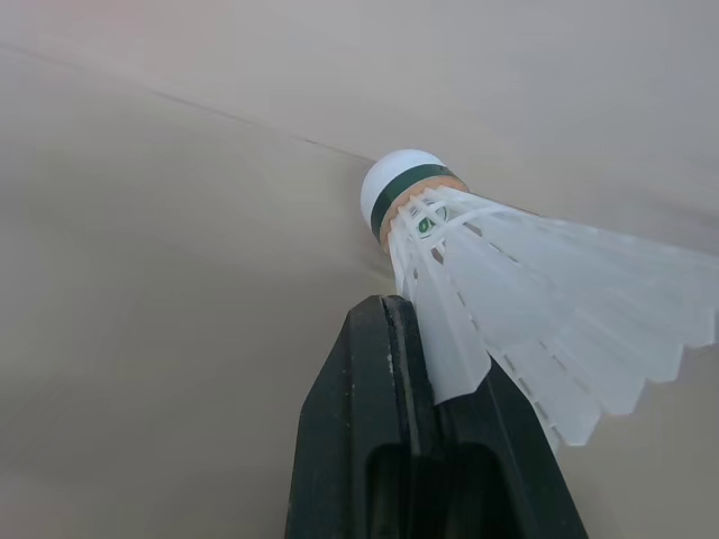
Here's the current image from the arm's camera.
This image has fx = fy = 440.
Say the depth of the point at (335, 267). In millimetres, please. Looks like 125 millimetres.
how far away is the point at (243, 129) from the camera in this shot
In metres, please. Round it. 0.15 metres, roughly.
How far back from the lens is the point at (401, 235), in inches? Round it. I'd estimate 4 inches.
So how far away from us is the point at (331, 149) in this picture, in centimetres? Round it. The point at (331, 149) sits about 16 centimetres away.
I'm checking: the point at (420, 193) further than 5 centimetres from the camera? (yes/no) Yes
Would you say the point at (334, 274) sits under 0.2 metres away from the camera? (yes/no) Yes
